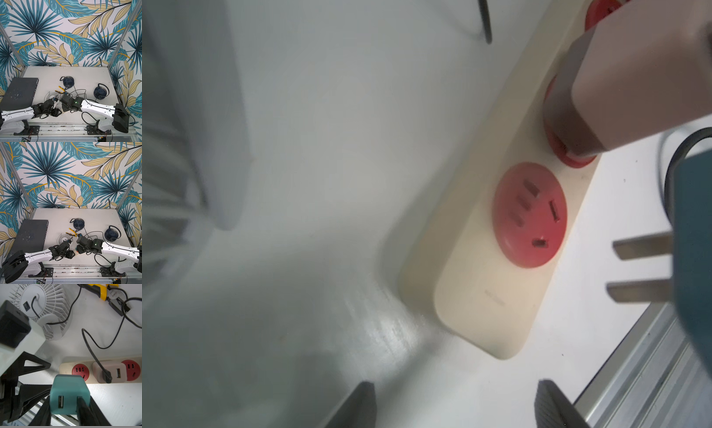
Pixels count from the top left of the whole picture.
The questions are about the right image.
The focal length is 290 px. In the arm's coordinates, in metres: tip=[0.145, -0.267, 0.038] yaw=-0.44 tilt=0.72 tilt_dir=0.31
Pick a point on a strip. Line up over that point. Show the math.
Strip: pixel (480, 300)
Spot straight below the gripper: (417, 358)
Error right in the image ≈ 0.010 m
Error up in the image ≈ 0.026 m
Image right, in the arm's axes = (cos(yaw), sin(yaw)) = (cos(-0.44), sin(-0.44)) = (0.905, -0.426)
Image up, in the arm's axes = (-sin(yaw), cos(yaw)) = (0.426, 0.905)
Move = error right · image right + error up · image up = 0.010 · (0.905, -0.426) + 0.026 · (0.426, 0.905) = (0.020, 0.019) m
Goal = tip + move = (0.145, -0.267) + (0.020, 0.019) = (0.165, -0.248) m
Distance to move = √(0.020² + 0.019²) = 0.028 m
Lined up to begin with (within 0.02 m)? 0.028 ≥ 0.02, so no
